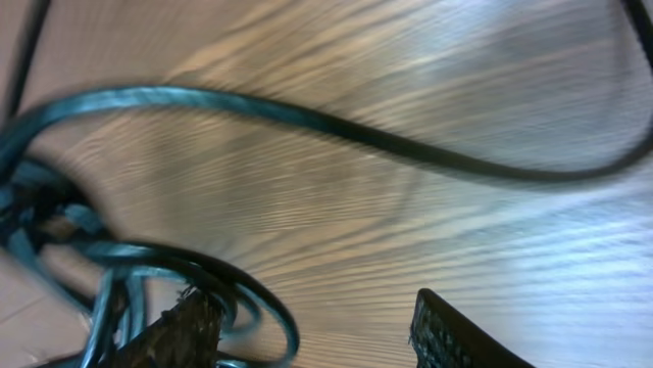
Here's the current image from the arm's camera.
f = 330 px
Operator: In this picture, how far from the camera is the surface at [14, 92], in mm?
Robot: Looks like 436 millimetres.
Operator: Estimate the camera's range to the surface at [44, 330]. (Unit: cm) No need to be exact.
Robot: I'd say 71 centimetres.
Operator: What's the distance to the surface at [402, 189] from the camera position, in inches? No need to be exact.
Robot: About 9 inches.
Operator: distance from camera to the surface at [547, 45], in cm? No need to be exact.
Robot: Around 15 centimetres.
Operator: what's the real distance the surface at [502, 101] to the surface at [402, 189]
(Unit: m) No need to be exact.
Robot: I get 0.08 metres.
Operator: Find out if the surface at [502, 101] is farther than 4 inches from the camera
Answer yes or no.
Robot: Yes.
